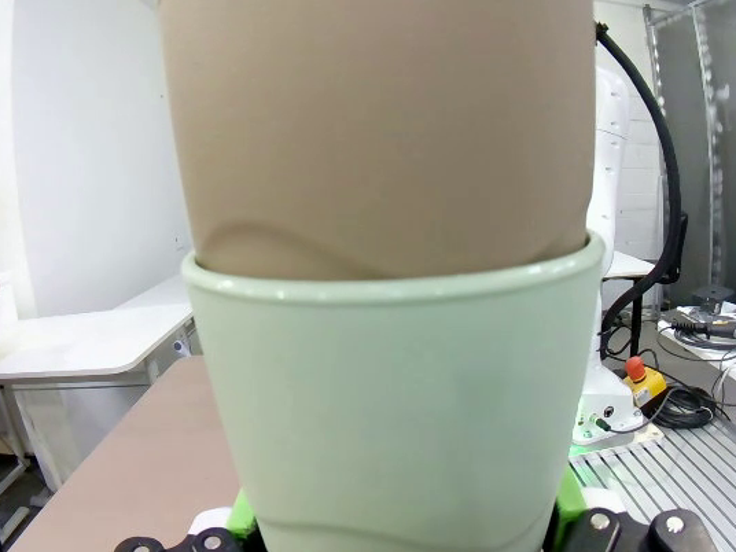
is the spot at column 117, row 262 nearer to camera compared to the spot at column 375, row 276
no

Could you check which is nearer to the camera, the mint cup at column 400, row 422 or the spot at column 168, row 291?
the mint cup at column 400, row 422

Does the spot at column 131, row 444 sit beyond the 140 cm mark from the camera?
no

Please report the distance between the lens and the spot at column 397, row 313. Use centimeters.
6.5 cm

i need the depth for the spot at column 346, row 295
Use centimeters.
6.5 cm

In the actual world, the spot at column 168, row 291 is how far from the mint cup at column 400, row 422 (centimeters)?
266.4 cm

I want to know how far the spot at column 61, row 526 is from the camera. Use centimeters.
44.6 cm

